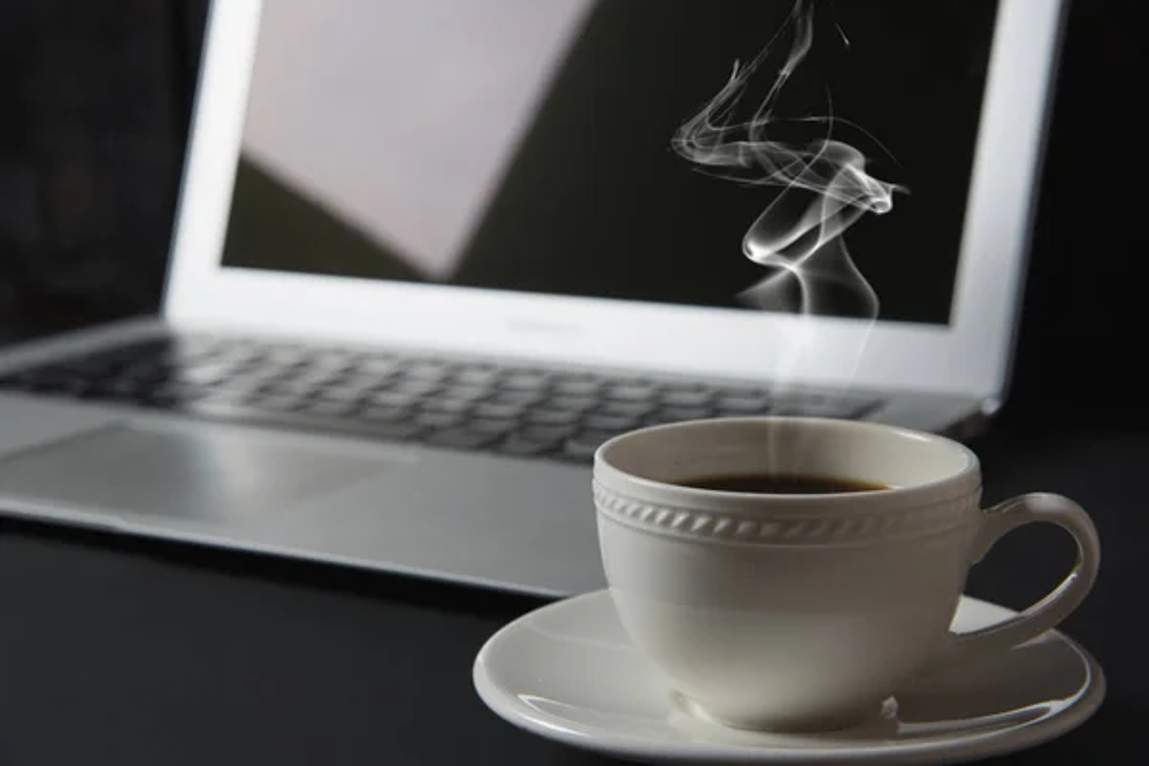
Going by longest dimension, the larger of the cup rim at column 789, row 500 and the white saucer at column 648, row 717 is the white saucer.
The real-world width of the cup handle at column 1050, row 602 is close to 2.9 cm.
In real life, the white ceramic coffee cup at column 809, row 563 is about 11.5 cm long.
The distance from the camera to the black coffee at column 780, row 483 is 55.1 cm.
